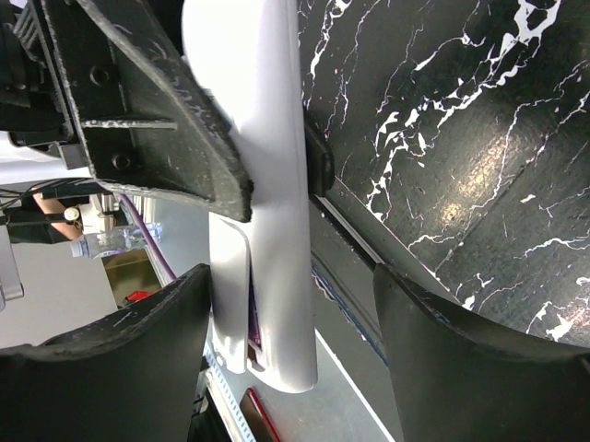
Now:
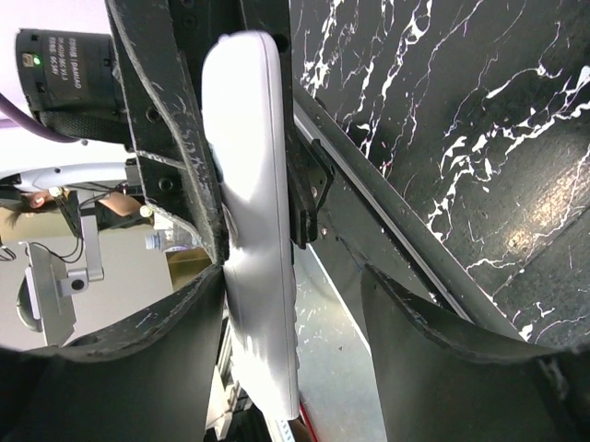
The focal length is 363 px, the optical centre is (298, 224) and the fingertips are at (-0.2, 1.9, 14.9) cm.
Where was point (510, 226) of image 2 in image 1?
[447, 200]
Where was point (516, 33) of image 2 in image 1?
[439, 2]
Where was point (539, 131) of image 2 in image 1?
[468, 101]
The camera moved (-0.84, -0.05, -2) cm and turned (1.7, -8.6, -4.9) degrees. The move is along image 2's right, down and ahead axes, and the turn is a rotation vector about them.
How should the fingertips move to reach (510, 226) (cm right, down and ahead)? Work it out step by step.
Match in image 1: (447, 200)
Lens distortion: small
Without the rotation = (447, 200) rotated by (-1.7, 8.6, 4.9) degrees = (516, 226)
Parallax in x = 516 - 510 = 6 px, too small to triangulate
Depth by eye ≈ 26.2 cm
Right of the camera ≈ 15.5 cm
Down from the camera ≈ 0.2 cm
Offset = (right, down, depth) - fingertips = (15.5, 0.2, 26.2) - (-0.2, 1.9, 14.9) = (15.7, -1.7, 11.3) cm
Between the fingers? no
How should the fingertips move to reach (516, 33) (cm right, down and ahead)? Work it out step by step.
Match in image 1: (439, 2)
Lens distortion: small
Without the rotation = (439, 2) rotated by (-1.7, 8.6, 4.9) degrees = (523, 16)
Parallax in y = 16 - 33 = -17 px
Pixels from centre = 16 - 224 = -208 px
Depth = (focal length * move down - pixels from centre * move ahead) / parallax = (363 * (-0.05) - (-208) * (-2)) / (-17) = (-18.15 - 416) / (-17) = -434.15 / (-17) = 25.5 cm
Right of the camera ≈ 15.6 cm
Down from the camera ≈ -13.7 cm
Offset = (right, down, depth) - fingertips = (15.6, -13.7, 25.5) - (-0.2, 1.9, 14.9) = (15.8, -15.6, 10.6) cm
Between the fingers? no
